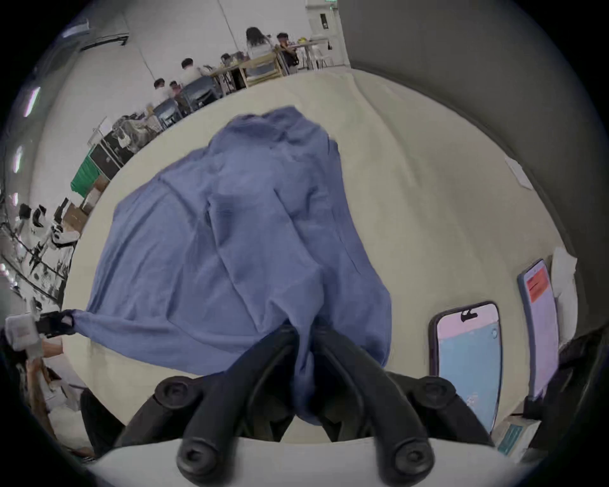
the surface at [412, 321] distance from viewpoint = 12.7 centimeters.
d_depth(the surface at [168, 169], the surface at [379, 233]) = 16.8 centimeters.
3D distance between the surface at [320, 87] and the surface at [379, 233] = 59.0 centimeters.
range to the surface at [297, 129] = 27.0 centimeters.
